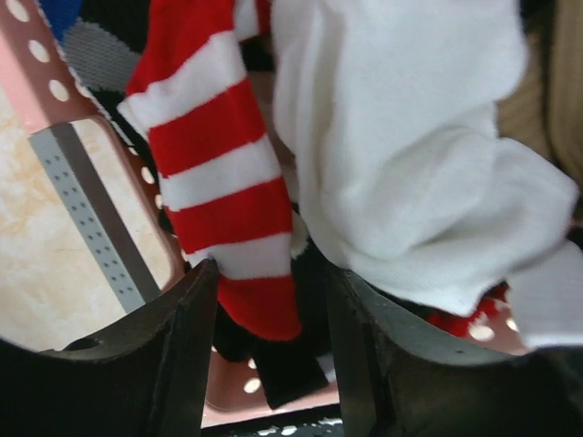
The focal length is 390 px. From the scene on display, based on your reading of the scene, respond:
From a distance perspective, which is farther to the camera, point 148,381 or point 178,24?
point 178,24

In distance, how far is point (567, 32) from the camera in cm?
13.6

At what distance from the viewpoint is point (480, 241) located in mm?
136

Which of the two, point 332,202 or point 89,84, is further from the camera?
point 89,84

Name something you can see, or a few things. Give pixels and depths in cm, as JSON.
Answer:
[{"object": "red-and-white striped sock", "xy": [216, 163], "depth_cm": 12.6}]

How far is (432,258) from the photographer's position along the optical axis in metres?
0.132

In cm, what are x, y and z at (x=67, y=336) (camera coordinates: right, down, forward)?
(-16.0, 8.5, 27.2)

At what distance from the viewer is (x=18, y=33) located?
132mm

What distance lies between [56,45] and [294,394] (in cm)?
16.9

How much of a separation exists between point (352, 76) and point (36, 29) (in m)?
0.123

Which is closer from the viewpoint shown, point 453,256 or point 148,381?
point 148,381

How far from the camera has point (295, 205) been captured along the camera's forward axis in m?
0.133

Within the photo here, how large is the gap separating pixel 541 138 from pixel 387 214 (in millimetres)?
87

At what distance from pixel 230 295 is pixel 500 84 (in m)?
0.112

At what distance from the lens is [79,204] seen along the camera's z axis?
0.143 meters

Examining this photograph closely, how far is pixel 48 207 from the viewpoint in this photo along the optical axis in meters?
0.238

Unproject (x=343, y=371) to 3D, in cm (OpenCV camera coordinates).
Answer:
(1.4, 4.3, 11.0)

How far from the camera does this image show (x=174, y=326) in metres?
0.084
